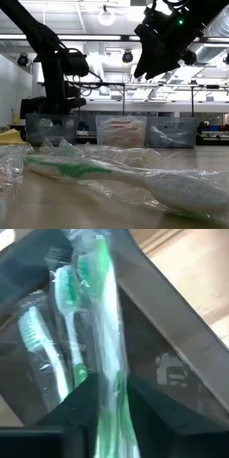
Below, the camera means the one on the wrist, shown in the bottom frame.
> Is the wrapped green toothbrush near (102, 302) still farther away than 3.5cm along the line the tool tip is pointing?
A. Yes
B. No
B
